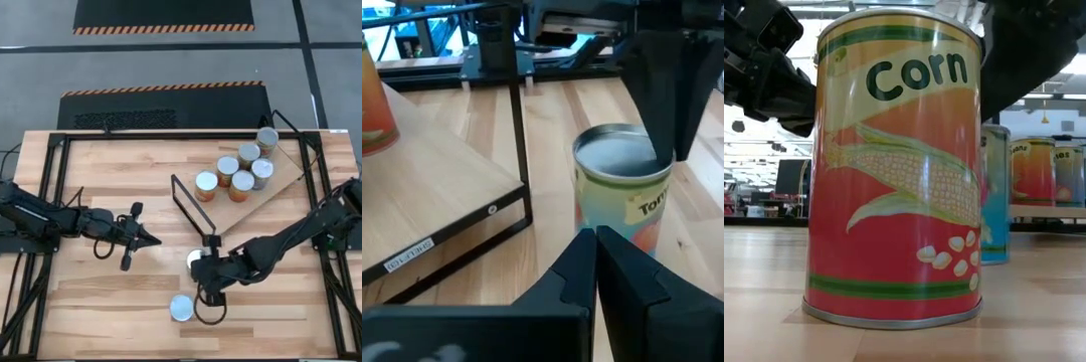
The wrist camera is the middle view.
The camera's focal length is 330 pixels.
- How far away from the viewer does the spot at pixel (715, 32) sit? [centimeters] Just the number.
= 20.2
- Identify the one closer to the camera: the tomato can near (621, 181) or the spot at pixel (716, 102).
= tomato can near (621, 181)
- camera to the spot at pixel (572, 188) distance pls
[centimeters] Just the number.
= 33.7
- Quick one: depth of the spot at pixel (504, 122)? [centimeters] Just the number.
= 45.9
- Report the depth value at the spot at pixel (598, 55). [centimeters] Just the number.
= 60.3
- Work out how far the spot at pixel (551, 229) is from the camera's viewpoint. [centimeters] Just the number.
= 29.2
